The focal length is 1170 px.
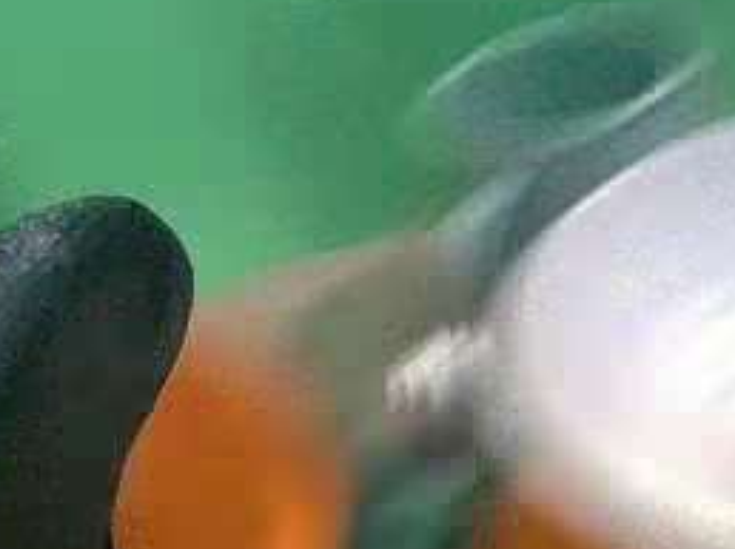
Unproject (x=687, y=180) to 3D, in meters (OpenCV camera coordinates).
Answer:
(0.084, -0.024, 0.297)

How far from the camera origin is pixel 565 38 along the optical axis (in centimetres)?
38.8

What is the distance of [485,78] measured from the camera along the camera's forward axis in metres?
0.401

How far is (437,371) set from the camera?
0.358m

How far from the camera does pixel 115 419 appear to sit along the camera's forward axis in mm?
85

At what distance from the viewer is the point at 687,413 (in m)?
0.263

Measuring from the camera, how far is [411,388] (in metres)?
0.356

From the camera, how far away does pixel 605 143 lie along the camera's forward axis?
352 mm

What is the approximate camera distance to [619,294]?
28.2 cm

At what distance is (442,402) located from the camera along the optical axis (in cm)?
34.2
